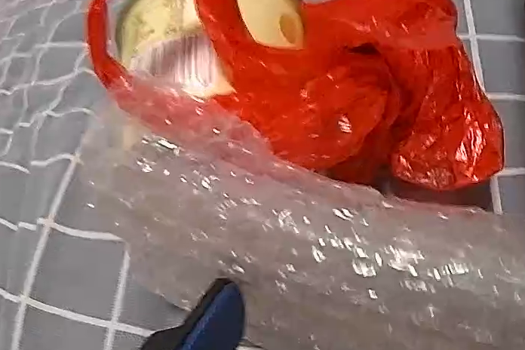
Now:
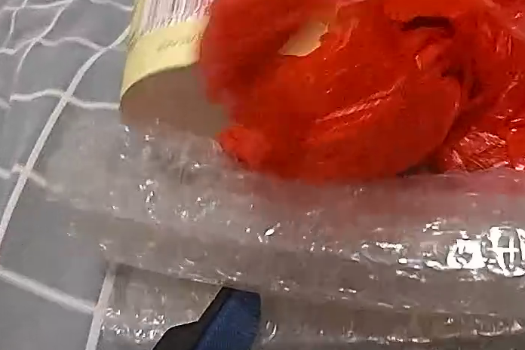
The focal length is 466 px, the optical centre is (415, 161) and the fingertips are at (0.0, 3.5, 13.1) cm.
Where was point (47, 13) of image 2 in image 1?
[53, 89]
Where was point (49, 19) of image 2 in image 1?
[56, 94]
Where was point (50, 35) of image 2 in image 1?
[58, 107]
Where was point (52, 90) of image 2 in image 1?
[64, 154]
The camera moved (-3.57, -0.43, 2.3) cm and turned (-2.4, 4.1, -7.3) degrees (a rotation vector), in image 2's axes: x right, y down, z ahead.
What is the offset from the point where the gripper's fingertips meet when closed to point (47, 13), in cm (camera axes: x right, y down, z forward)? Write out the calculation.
Same point in image 1: (53, 89)
Lens distortion: large, but it has little effect on this depth
Corrected for the turn = (53, 89) rotated by (2.4, -4.1, 7.3) degrees = (7, 13)
Shift in x = 7 - 47 = -40 px
Pixels from centre = 7 - 415 = -408 px
Depth = (focal length × move right - pixels from centre × move ahead) / shift = (466 × (-3.57) - (-408) × 2.3) / (-40) = (-1663.62 - (-938.4)) / (-40) = -725.22 / (-40) = 18.1 cm
Right of the camera ≈ -19.7 cm
Down from the camera ≈ -7.9 cm
Offset = (right, down, depth) - fingertips = (-19.7, -7.9, 18.1) - (0.0, 3.5, 13.1) = (-19.7, -11.4, 5.0) cm
Would closing now pinch that exact spot? no
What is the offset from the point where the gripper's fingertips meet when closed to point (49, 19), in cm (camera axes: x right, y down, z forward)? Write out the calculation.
Same point in image 1: (56, 94)
Lens distortion: large, but it has little effect on this depth
Corrected for the turn = (56, 94) rotated by (2.4, -4.1, 7.3) degrees = (10, 19)
Shift in x = 10 - 49 = -39 px
Pixels from centre = 10 - 415 = -405 px
Depth = (focal length × move right - pixels from centre × move ahead) / shift = (466 × (-3.57) - (-405) × 2.3) / (-39) = (-1663.62 - (-931.5)) / (-39) = -732.12 / (-39) = 18.8 cm
Right of the camera ≈ -20.2 cm
Down from the camera ≈ -7.8 cm
Offset = (right, down, depth) - fingertips = (-20.2, -7.8, 18.8) - (0.0, 3.5, 13.1) = (-20.2, -11.3, 5.7) cm
Would closing now pinch that exact spot? no
